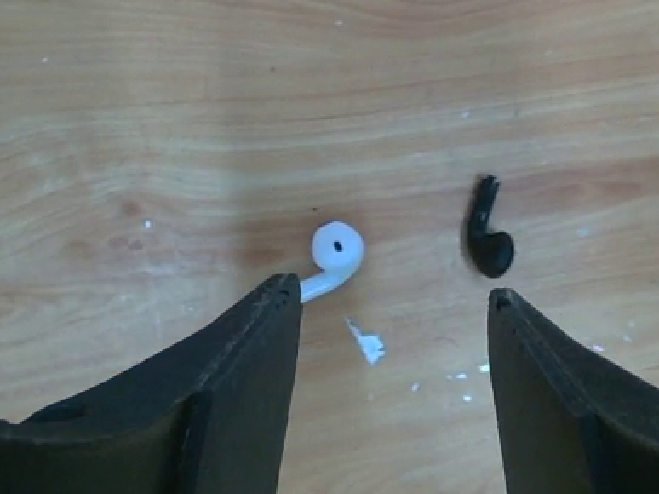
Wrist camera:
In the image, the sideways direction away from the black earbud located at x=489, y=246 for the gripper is left.
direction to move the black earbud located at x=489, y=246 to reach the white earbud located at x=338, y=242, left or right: left
